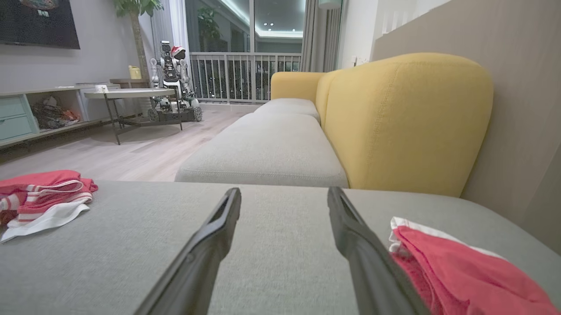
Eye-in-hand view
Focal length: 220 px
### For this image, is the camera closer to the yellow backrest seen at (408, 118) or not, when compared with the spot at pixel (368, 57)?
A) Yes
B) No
A

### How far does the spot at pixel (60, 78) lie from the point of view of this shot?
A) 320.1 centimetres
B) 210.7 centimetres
B

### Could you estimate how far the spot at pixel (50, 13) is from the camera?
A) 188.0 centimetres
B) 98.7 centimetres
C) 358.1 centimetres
A

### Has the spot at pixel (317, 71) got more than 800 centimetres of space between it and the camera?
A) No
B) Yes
A

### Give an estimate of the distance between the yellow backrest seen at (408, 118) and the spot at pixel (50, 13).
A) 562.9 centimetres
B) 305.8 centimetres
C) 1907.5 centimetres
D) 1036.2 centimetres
B

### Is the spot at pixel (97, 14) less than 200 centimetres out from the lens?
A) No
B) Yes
A

